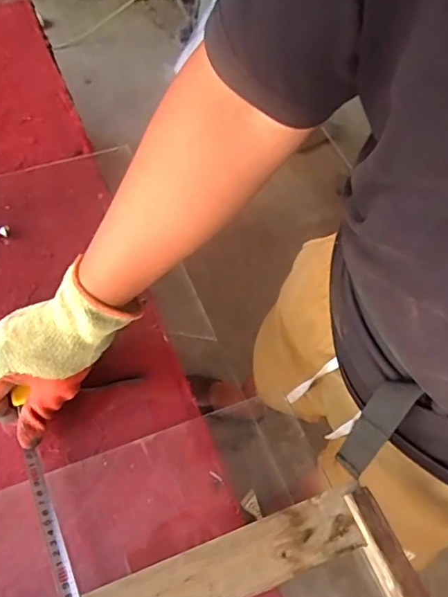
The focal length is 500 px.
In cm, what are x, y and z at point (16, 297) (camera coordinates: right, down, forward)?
(-26.1, 0.1, 61.4)

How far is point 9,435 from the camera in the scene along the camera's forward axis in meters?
0.521

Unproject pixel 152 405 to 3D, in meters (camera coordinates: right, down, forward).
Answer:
(-0.083, 0.124, 0.559)

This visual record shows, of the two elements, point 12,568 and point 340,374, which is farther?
point 340,374

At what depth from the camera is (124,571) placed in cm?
46.4

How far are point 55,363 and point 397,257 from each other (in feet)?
1.048

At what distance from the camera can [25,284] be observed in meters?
0.623

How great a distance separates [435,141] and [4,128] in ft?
2.250

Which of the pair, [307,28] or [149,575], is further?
[149,575]

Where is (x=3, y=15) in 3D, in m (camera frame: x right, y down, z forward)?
(-0.397, -0.497, 0.925)

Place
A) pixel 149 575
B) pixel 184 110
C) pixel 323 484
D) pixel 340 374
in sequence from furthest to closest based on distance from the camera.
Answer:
1. pixel 323 484
2. pixel 340 374
3. pixel 149 575
4. pixel 184 110

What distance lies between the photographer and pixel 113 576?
0.458 m

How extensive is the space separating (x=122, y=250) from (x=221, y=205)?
9.6 cm

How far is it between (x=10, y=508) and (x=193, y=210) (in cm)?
34.8

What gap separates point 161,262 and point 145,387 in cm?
18.6

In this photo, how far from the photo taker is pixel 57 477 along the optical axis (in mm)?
498

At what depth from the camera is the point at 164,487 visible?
1.694 ft

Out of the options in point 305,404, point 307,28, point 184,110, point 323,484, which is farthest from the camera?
point 323,484

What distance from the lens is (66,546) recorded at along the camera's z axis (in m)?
0.466

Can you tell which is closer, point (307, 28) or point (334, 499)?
point (307, 28)

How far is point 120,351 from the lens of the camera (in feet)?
1.922

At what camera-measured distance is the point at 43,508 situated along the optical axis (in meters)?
0.466

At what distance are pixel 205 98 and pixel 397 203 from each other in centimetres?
15.1
